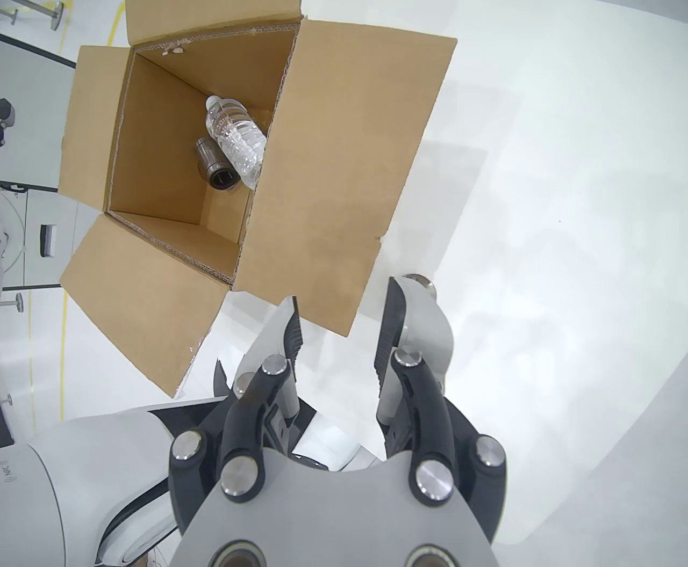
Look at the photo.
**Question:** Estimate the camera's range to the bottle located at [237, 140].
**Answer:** Approx. 379 millimeters

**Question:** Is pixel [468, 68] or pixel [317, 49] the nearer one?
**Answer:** Pixel [317, 49]

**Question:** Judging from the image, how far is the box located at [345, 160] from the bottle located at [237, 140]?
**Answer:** Approx. 270 millimeters

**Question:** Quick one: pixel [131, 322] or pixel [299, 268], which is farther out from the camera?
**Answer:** Pixel [131, 322]

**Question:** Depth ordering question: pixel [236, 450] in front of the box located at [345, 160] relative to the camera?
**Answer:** Yes

